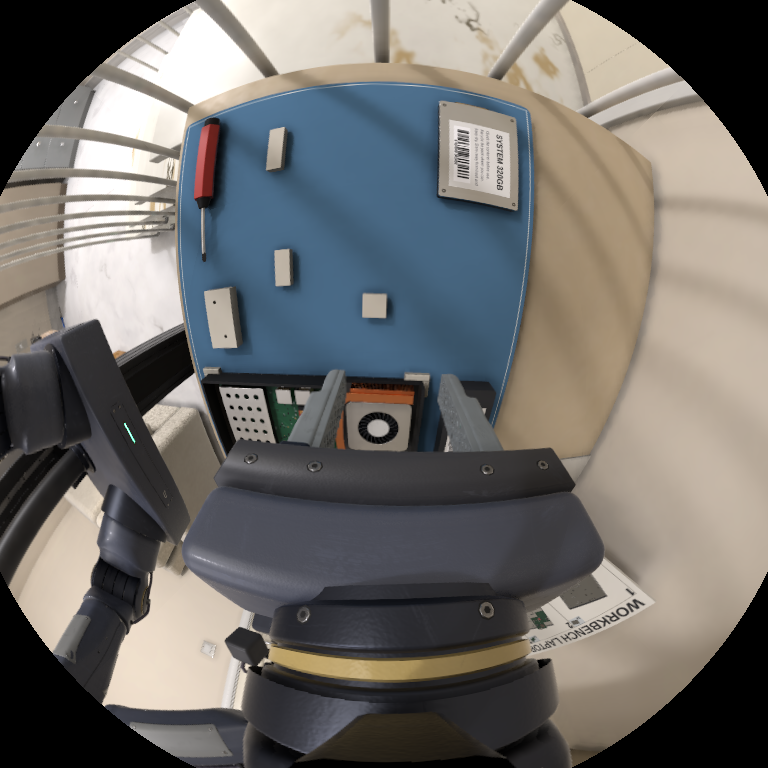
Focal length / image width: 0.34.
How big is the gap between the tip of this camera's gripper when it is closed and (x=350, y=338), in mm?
87

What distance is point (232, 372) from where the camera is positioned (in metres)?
0.25

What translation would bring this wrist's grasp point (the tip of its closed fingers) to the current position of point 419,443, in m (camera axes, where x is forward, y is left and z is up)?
(0.123, -0.035, -0.067)

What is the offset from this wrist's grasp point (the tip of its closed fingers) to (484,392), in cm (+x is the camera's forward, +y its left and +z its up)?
(6.9, -9.0, -0.7)

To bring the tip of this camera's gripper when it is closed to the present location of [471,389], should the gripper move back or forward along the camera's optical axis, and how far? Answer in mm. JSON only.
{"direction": "forward", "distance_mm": 69}

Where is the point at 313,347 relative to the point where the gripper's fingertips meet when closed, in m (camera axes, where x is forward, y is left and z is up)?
(0.071, 0.072, 0.035)

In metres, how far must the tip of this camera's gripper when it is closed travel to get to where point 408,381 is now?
0.08

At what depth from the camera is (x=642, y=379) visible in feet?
0.75

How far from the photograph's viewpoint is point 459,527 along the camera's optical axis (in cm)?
5.2

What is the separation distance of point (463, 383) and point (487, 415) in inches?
1.66

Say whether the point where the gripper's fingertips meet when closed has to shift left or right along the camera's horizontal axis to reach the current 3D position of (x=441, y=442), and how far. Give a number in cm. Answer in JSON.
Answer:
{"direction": "right", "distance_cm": 5.5}

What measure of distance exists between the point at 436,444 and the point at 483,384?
3.35 inches

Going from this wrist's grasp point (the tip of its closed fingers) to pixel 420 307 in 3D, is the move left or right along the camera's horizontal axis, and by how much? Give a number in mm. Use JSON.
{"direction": "right", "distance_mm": 26}

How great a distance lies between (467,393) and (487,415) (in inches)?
1.44

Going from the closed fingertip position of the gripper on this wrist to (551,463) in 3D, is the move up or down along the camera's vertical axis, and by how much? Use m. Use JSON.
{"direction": "down", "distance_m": 0.025}

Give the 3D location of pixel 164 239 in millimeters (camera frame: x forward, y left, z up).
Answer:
(821, 1116, 735)

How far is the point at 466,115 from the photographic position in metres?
0.12

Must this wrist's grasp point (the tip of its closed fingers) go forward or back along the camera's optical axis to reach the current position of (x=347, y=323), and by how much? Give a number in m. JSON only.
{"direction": "forward", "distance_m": 0.061}

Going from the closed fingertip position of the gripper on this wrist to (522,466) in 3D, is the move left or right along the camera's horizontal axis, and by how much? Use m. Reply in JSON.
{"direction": "right", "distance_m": 0.038}

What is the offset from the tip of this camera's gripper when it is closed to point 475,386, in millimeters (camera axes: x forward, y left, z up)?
(75, -83, -1)
